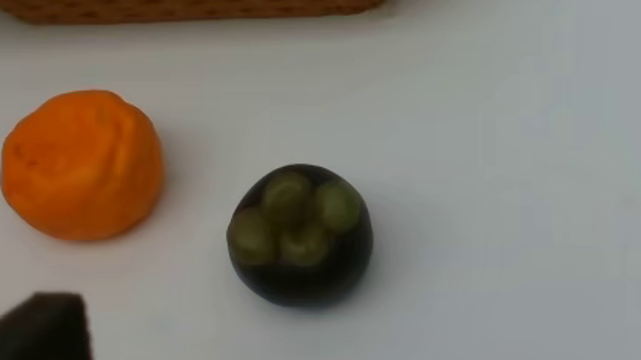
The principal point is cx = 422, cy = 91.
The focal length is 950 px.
Q: Tell me where the mangosteen is, measured from the fingertips: x, y, z in mm, camera axes x right, y down, z forward.
A: (-52, 29, 266)
